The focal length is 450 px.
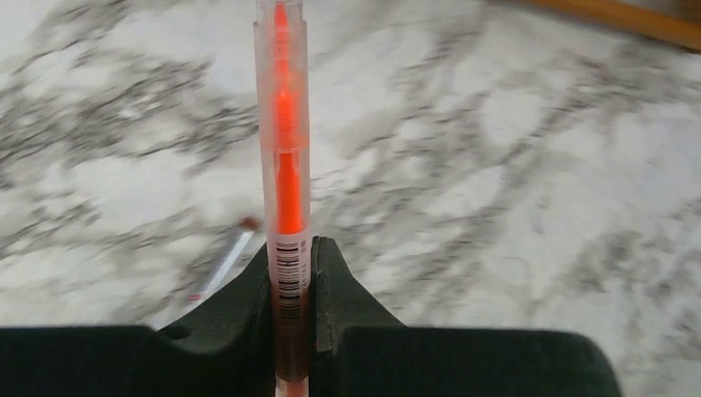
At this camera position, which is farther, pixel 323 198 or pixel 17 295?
pixel 323 198

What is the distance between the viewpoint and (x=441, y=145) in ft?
1.030

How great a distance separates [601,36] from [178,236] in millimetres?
381

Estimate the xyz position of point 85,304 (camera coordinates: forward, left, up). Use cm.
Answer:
(21.5, 13.2, -5.3)

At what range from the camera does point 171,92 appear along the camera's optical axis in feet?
0.802

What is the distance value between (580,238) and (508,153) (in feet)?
0.294

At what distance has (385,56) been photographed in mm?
305

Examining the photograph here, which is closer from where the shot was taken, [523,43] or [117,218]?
[117,218]

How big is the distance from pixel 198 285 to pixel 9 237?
0.093 meters

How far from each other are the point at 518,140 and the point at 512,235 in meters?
0.072

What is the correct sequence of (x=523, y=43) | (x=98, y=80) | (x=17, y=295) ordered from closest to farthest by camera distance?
(x=17, y=295)
(x=98, y=80)
(x=523, y=43)

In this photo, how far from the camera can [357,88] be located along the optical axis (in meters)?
0.292

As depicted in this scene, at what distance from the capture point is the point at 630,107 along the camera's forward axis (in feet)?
1.306

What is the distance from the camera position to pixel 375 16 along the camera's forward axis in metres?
0.305

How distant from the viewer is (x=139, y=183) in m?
0.232

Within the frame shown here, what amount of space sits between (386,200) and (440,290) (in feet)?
0.228

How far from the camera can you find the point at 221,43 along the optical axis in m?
0.259

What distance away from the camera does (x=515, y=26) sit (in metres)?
0.356

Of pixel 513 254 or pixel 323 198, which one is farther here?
pixel 513 254

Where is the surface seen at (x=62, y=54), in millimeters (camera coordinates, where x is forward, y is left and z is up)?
(224, 151, 76)

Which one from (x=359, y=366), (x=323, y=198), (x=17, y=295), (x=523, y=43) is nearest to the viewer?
(x=359, y=366)

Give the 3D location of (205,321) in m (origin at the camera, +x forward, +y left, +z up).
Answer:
(0.078, 0.026, -0.022)

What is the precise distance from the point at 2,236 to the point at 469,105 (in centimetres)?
29.4
